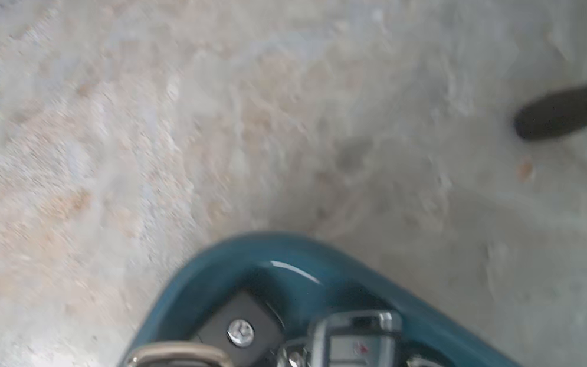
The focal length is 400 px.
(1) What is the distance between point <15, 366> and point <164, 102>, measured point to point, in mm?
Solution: 186 mm
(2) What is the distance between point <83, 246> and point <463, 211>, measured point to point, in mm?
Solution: 204 mm
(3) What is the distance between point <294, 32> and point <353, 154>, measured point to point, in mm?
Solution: 66 mm
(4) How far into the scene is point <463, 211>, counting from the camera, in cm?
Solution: 22.2 cm
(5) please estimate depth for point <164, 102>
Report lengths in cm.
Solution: 22.1 cm
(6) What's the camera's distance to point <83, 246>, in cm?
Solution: 21.5 cm
